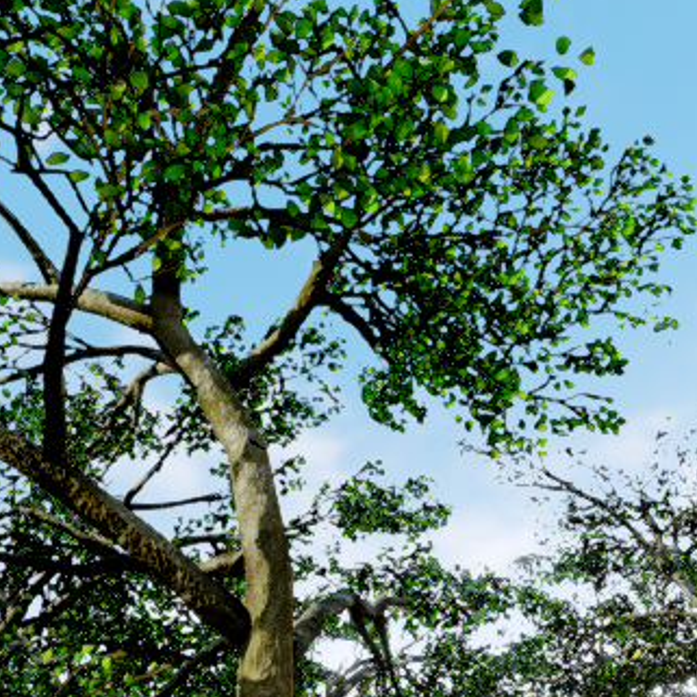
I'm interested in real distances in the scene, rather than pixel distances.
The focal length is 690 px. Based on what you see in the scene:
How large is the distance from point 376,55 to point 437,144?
337 cm

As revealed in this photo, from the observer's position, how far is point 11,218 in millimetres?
8610

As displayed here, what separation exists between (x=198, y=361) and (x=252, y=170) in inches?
120

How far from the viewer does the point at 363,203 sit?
3.78m

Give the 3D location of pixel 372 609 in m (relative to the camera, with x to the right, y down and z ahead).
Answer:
(0.31, 3.41, 8.79)

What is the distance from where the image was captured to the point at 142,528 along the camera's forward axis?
17.7 ft

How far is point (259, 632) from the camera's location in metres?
5.09

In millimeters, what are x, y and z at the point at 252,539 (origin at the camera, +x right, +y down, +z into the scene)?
(-790, 1604, 5671)

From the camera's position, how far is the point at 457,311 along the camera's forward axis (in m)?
7.98

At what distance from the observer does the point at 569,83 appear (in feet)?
11.7

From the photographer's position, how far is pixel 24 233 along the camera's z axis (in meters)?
8.68

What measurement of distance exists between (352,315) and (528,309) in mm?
1991

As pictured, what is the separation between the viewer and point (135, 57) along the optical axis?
13.7ft

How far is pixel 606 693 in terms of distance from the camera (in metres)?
23.2

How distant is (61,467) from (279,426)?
29.9 feet

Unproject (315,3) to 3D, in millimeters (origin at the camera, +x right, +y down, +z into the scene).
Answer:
(-157, -1686, 3580)

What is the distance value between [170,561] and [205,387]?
188cm
